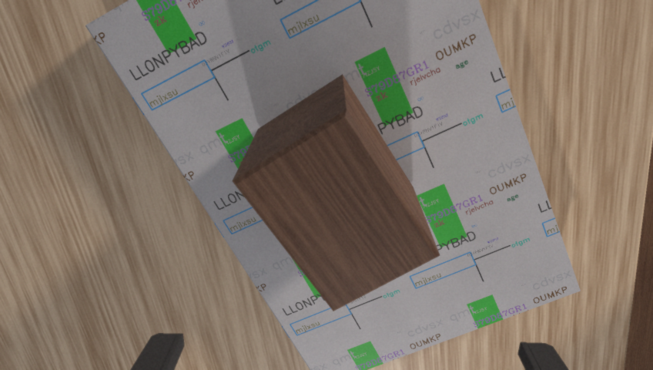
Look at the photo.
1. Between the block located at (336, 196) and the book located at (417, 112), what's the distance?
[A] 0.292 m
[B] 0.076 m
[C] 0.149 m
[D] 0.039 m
B
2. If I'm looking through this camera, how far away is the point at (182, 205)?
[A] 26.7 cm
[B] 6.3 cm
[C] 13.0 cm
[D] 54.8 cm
A
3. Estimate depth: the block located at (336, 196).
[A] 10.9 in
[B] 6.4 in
B
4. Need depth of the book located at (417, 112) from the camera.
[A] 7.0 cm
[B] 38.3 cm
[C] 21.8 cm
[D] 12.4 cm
C
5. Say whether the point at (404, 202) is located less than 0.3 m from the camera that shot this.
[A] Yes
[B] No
A
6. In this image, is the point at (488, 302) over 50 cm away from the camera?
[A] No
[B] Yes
A
